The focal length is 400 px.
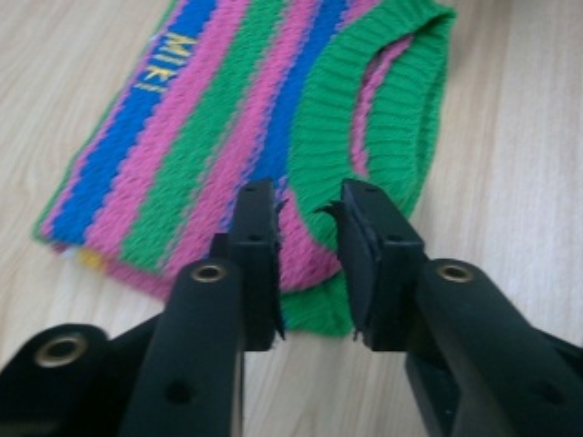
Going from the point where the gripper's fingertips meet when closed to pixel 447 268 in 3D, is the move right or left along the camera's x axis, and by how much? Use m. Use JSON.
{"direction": "right", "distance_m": 0.024}

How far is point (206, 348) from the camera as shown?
0.190ft

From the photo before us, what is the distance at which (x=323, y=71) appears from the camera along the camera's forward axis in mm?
154

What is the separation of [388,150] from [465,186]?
0.031 m

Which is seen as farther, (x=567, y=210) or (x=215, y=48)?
(x=215, y=48)

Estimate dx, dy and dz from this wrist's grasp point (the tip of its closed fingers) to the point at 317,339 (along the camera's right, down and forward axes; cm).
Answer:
(0.3, 3.3, 1.7)

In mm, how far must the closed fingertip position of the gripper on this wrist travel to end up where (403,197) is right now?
44

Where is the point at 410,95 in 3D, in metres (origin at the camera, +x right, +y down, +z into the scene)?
(0.046, -0.048, 0.154)

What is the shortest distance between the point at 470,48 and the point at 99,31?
0.202 metres

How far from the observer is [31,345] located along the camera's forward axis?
60 millimetres

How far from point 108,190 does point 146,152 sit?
0.019 meters

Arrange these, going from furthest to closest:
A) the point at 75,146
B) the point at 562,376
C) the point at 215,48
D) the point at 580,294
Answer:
1. the point at 75,146
2. the point at 215,48
3. the point at 580,294
4. the point at 562,376

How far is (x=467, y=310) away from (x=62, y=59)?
250 mm

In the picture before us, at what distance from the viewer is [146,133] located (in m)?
0.143

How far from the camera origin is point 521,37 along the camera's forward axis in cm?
17.1

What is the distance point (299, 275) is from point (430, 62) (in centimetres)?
10.5

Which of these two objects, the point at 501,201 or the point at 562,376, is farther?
the point at 501,201

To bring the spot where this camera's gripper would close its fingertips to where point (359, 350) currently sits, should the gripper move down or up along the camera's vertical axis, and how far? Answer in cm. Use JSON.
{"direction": "down", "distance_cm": 3.5}

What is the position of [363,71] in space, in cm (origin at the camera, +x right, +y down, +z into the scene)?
(2.8, -5.8, 15.6)

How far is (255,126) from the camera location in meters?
0.147

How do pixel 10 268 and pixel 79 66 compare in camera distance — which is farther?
pixel 79 66

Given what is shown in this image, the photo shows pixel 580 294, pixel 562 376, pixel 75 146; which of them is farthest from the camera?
pixel 75 146

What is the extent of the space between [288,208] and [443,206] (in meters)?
0.058

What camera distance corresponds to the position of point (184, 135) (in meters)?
0.144

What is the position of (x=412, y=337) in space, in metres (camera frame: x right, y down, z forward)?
(0.024, 0.024, 0.080)

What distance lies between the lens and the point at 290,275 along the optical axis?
118 millimetres

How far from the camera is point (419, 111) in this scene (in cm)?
15.3
